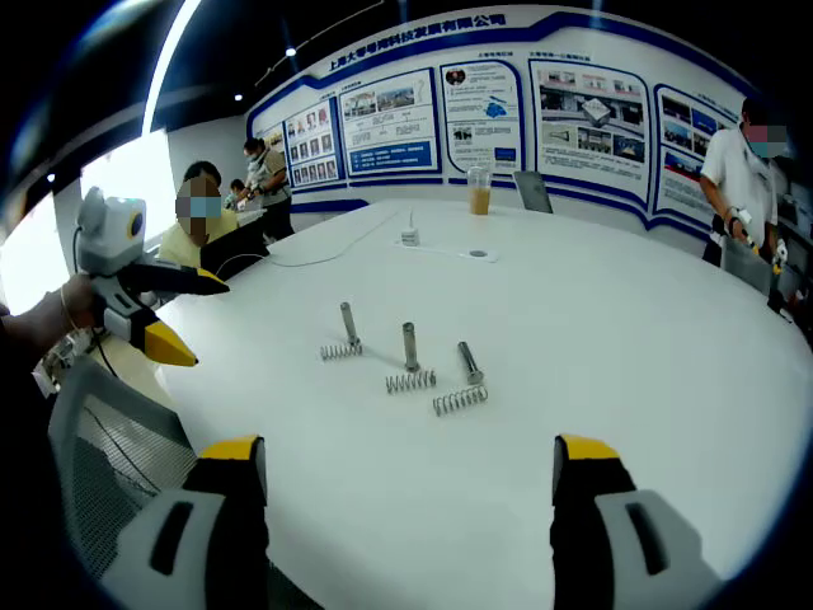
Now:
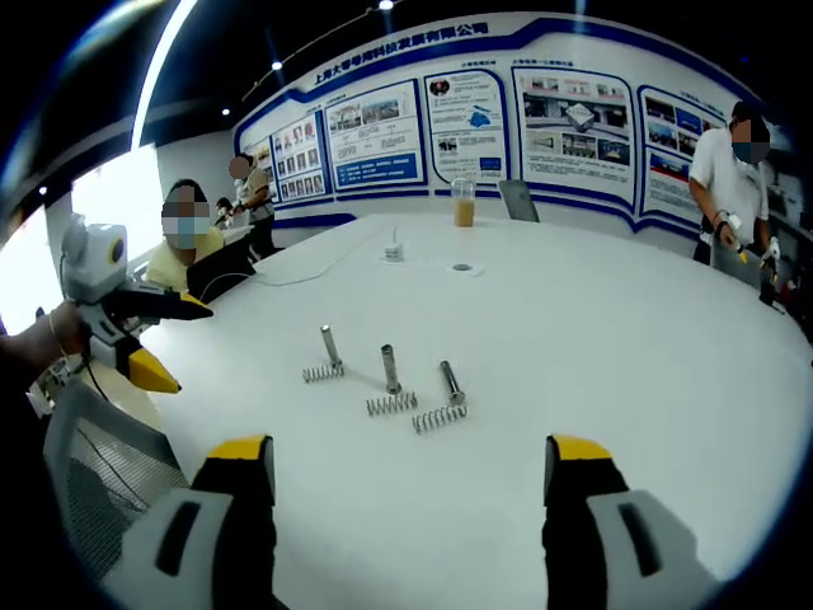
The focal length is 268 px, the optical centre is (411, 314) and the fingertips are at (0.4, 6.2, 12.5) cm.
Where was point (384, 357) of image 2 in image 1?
[404, 335]
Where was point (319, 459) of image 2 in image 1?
[334, 438]
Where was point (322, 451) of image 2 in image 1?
[337, 430]
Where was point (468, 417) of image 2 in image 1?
[487, 401]
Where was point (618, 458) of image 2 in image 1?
[624, 457]
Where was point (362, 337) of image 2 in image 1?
[378, 316]
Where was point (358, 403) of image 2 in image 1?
[377, 380]
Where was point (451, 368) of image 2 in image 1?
[469, 349]
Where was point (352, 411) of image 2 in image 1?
[370, 389]
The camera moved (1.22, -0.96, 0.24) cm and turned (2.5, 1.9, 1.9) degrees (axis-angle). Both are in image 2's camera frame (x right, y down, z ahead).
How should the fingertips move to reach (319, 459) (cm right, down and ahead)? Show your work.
Match in image 1: (334, 438)
Lens distortion: too large to triangulate
Depth ≈ 21.2 cm
Right of the camera ≈ -8.5 cm
Down from the camera ≈ 13.5 cm
Offset = (right, down, depth) − fingertips = (-8.5, 13.5, 21.2) − (0.4, 6.2, 12.5) = (-8.9, 7.3, 8.7) cm
If I closed now, would that point be between the fingertips? no
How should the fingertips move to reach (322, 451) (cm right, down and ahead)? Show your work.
Match in image 1: (337, 430)
Lens distortion: too large to triangulate
Depth ≈ 22.0 cm
Right of the camera ≈ -8.4 cm
Down from the camera ≈ 13.1 cm
Offset = (right, down, depth) − fingertips = (-8.4, 13.1, 22.0) − (0.4, 6.2, 12.5) = (-8.8, 6.9, 9.5) cm
If I closed now, would that point be between the fingertips? no
